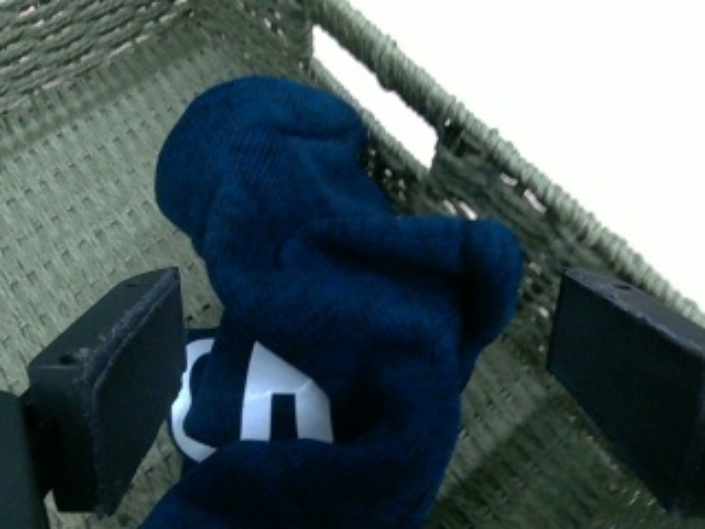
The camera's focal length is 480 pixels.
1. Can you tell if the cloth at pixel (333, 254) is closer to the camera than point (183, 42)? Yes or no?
Yes
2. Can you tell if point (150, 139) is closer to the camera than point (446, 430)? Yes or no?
No
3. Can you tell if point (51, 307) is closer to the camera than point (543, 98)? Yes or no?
Yes
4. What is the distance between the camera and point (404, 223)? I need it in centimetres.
14.2
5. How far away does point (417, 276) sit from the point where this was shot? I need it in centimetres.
14.3
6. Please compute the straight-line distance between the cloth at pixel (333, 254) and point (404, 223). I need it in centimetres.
2.3
